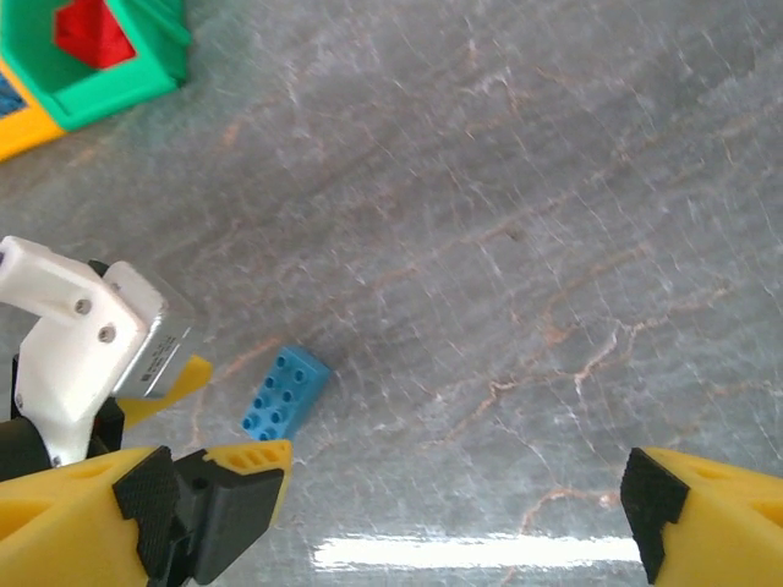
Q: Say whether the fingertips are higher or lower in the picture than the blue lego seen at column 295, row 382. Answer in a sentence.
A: In the picture, the fingertips appear lower than the blue lego seen at column 295, row 382.
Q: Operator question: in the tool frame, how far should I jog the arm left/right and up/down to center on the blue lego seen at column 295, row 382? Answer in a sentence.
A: The in-plane displacement from the gripper axis to the blue lego seen at column 295, row 382 amounts to 6.5 centimeters left and 11.5 centimeters down.
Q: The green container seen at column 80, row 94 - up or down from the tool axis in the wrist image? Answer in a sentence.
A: To point right at the green container, the image-frame shift for the gripper is up.
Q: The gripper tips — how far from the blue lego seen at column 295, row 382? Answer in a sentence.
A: The straight-line distance between the gripper tips and the blue lego seen at column 295, row 382 is 22.4 centimeters.
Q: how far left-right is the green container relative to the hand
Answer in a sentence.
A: The arm's lateral step to align the jaws with the green container is 25.5 centimeters left.
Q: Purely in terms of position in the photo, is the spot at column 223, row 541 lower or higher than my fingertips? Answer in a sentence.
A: The spot at column 223, row 541 is lower in the photo.
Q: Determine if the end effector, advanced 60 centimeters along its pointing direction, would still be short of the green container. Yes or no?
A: no
